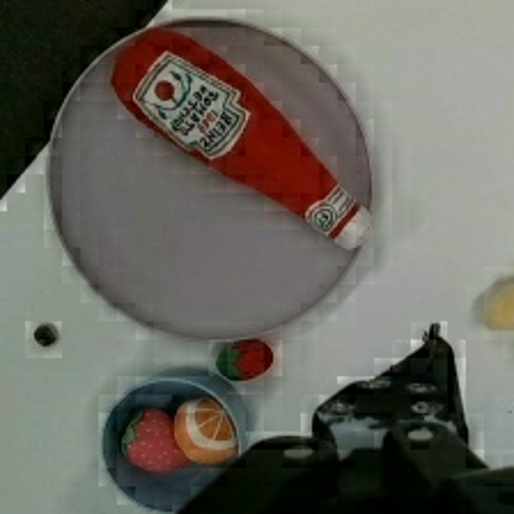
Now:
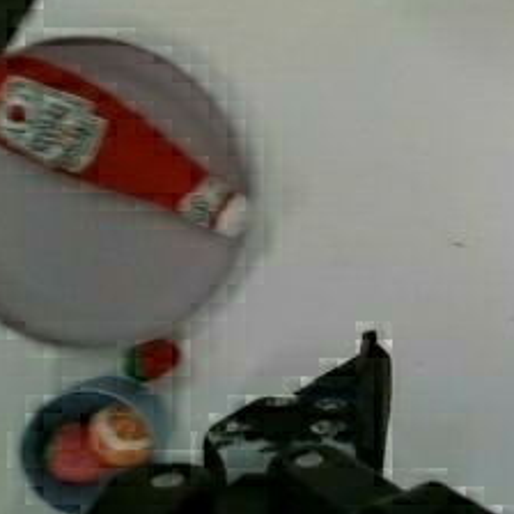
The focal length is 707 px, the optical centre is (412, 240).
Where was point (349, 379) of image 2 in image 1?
on the gripper
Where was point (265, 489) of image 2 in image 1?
on the gripper
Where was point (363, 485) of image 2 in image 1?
on the gripper
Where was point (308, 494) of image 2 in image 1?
on the gripper
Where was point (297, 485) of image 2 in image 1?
on the gripper
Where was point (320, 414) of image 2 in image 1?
on the gripper
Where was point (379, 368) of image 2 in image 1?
on the gripper
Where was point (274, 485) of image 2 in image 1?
on the gripper
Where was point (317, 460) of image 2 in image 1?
on the gripper
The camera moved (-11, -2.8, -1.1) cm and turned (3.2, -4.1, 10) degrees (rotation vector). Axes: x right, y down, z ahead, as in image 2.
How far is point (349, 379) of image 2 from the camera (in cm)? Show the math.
In image 1: it moves with the camera, so can't triangulate
Depth ≈ 13.6 cm
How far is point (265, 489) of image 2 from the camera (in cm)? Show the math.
In image 1: it moves with the camera, so can't triangulate
Depth ≈ 10.3 cm
